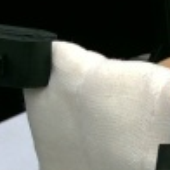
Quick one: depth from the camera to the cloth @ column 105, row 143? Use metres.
0.172 metres.
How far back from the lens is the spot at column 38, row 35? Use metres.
0.197 metres.
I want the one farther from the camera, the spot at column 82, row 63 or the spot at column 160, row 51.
The spot at column 160, row 51.
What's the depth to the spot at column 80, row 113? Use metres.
0.184 metres.
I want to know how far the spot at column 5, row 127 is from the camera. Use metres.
0.577 metres.
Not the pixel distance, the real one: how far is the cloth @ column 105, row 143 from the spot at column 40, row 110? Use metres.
0.044 metres.
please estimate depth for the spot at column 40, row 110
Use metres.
0.202 metres.
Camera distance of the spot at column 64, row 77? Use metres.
0.191 metres.
